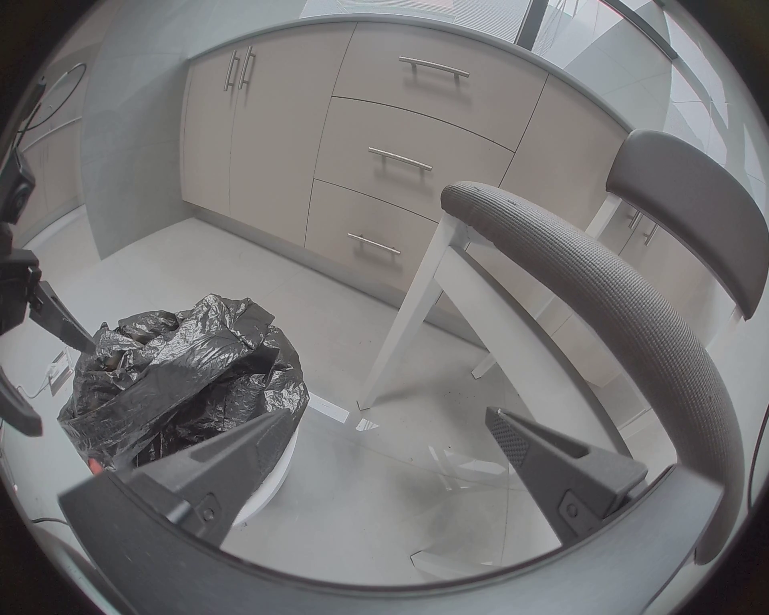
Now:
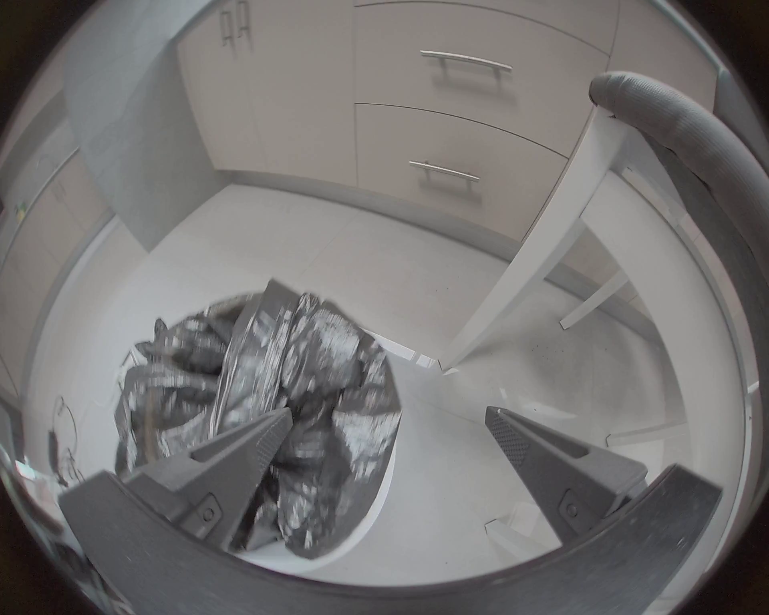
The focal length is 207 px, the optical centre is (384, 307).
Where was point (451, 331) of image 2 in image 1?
[370, 377]
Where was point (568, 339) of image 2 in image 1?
[479, 386]
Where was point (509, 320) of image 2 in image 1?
[423, 371]
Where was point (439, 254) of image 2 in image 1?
[366, 313]
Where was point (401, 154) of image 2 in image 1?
[342, 226]
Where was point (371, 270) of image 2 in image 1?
[304, 320]
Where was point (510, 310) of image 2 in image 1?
[402, 347]
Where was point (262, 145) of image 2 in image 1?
[231, 191]
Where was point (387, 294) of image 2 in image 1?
[316, 342]
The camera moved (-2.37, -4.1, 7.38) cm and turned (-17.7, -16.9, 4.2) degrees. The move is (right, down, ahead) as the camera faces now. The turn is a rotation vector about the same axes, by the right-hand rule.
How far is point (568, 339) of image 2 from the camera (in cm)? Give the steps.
Match in image 1: (479, 386)
Lens distortion: too large to triangulate
Estimated depth ≈ 43.4 cm
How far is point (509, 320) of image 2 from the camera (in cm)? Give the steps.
Match in image 1: (423, 371)
Lens distortion: too large to triangulate
Estimated depth ≈ 46.2 cm
